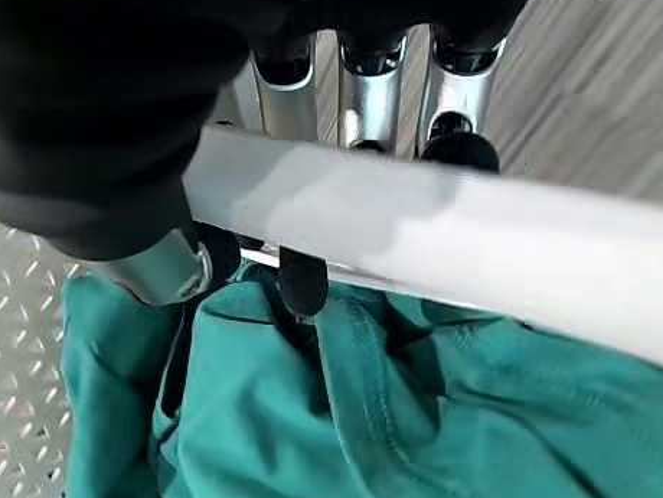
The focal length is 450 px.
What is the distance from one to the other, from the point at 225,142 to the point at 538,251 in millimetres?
71

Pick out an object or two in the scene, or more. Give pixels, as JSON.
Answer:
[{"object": "teal garment", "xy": [428, 458]}]

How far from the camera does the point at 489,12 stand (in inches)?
3.45

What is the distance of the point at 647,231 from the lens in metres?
0.077

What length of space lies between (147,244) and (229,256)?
33mm

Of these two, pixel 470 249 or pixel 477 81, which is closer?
pixel 470 249

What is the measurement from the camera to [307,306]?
0.120 metres

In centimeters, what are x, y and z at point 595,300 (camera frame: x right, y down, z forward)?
(4.5, 0.9, 7.9)

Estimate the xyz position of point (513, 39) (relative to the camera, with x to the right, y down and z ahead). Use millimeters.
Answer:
(335, -383, 881)

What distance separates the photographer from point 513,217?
8.4cm

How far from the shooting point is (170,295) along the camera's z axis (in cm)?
10.1

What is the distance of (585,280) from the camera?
79 millimetres

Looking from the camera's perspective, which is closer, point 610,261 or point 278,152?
point 610,261

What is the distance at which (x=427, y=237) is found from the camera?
0.088 metres

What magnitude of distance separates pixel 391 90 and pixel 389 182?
1.40 inches

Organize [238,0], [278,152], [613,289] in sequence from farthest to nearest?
[278,152] > [613,289] > [238,0]

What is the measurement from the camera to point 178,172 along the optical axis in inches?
2.73

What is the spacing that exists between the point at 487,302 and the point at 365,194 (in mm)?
32
